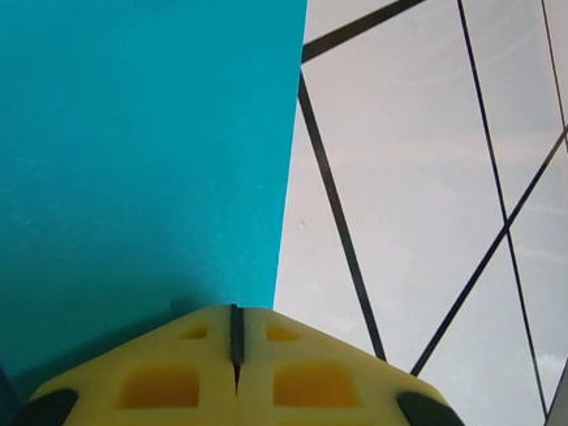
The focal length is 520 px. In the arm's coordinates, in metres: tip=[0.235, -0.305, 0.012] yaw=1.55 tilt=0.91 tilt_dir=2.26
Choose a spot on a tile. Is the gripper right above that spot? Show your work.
Tile: at (392, 94)
Going straight down, the gripper lands at: (217, 328)
Error right in the image ≈ 0.069 m
Error up in the image ≈ 0.053 m
Image right, in the arm's axes = (cos(yaw), sin(yaw)) = (cos(1.55), sin(1.55)) = (0.021, 1.000)
Image up, in the arm's axes = (-sin(yaw), cos(yaw)) = (-1.000, 0.021)
Move = error right × image right + error up × image up = 0.069 × (0.021, 1.000) + 0.053 × (-1.000, 0.021) = (-0.052, 0.070) m
Target = tip + move = (0.235, -0.305) + (-0.052, 0.070) = (0.183, -0.235) m
Distance to move = √((-0.052)² + 0.070²) = 0.087 m
Lined up (within 0.02 m)? 0.087 ≥ 0.02, so no
